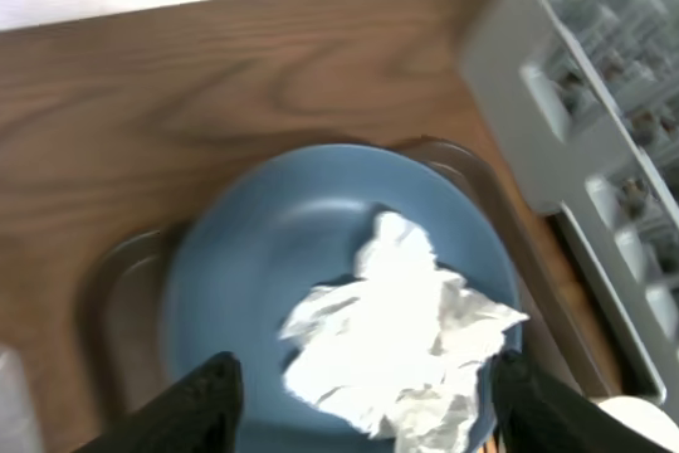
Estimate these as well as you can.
Input: Which way is the plate located at 273,239, left or right of the gripper jaws?
Output: Left
Input: Which way is the tissue located at 391,329, left or right of the gripper jaws?
Output: Right
Input: Please report the distance between the lens and the plate located at 273,239.
Output: Approximately 10.5in
Input: Distance the end effector must still advance to come level with the tissue located at 391,329?
Output: Approximately 4.9in
